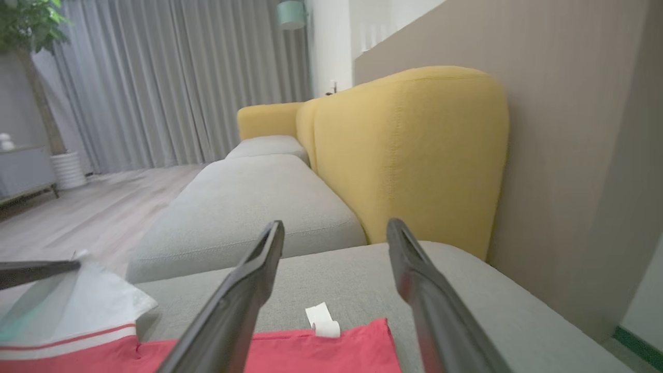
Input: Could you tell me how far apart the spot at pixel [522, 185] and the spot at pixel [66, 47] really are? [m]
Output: approx. 4.372 m
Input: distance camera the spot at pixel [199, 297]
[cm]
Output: approx. 33.7 cm
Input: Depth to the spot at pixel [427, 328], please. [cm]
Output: approx. 6.8 cm
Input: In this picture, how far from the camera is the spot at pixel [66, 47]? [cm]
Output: approx. 267.1 cm
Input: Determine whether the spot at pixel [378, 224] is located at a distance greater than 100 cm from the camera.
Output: no
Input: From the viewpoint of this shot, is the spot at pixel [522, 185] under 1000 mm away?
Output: yes
